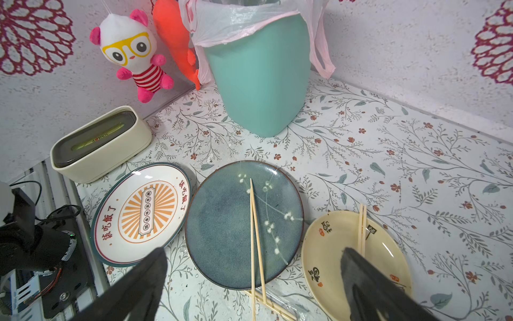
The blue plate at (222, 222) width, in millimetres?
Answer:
I'd estimate 208 millimetres.
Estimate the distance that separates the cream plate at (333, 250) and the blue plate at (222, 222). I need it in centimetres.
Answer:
My estimate is 19.9 centimetres.
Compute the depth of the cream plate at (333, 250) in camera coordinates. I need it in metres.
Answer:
Its depth is about 0.299 metres.
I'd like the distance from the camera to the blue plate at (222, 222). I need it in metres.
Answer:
0.340 metres from the camera.
